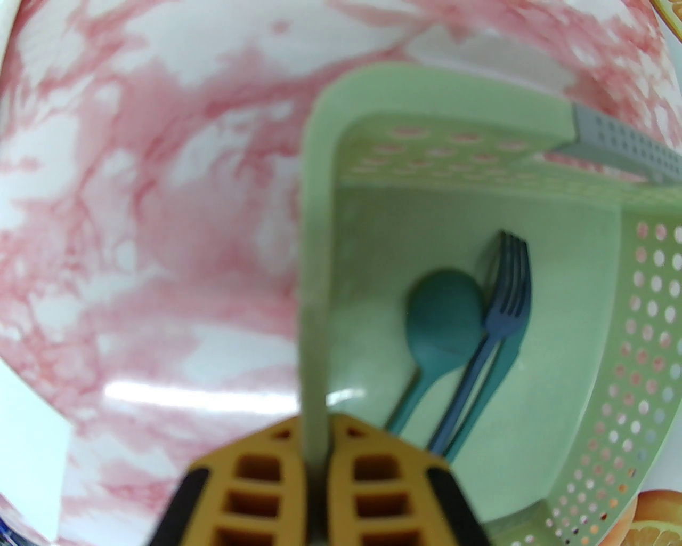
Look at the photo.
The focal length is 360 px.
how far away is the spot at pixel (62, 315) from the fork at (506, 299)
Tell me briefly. Estimated: 21.3 cm.
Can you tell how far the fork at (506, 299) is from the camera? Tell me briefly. It's roughly 14.1 cm from the lens.
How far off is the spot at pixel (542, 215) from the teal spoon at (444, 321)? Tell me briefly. About 7.5 cm.
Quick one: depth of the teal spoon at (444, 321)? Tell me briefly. 14.0 cm, roughly.
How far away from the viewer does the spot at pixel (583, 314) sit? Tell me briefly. That's 15.8 cm.
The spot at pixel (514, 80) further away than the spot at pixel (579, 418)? No.
